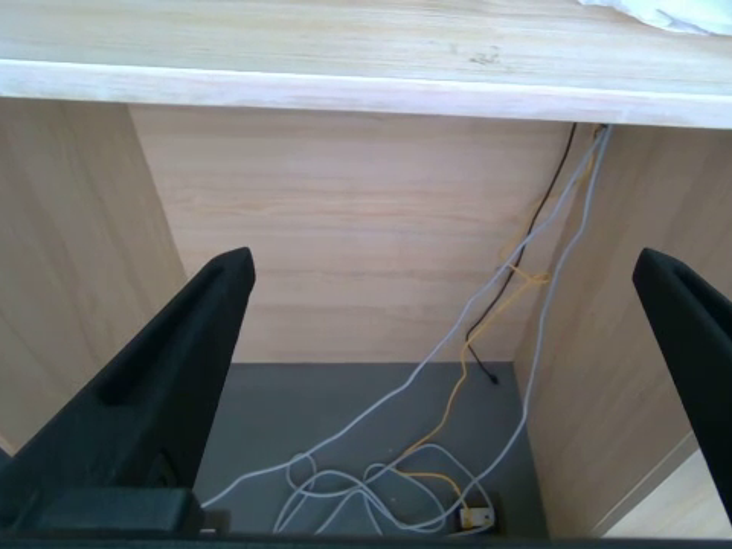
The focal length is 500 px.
Q1. does the spot at pixel (494, 388) exceed 2 metres in distance from the camera
Answer yes or no.
A1. No

Q2. Along the viewing direction, how far away is the spot at pixel (560, 80) in meters? Leave out the unit.
A2. 0.243

Q3. Of the two, the spot at pixel (641, 368) and the spot at pixel (353, 298), which is closest to the camera?
A3. spot at pixel (641, 368)

Q4. Do you think the spot at pixel (662, 302) or the spot at pixel (470, 453) is closer to the camera?
A4. spot at pixel (662, 302)

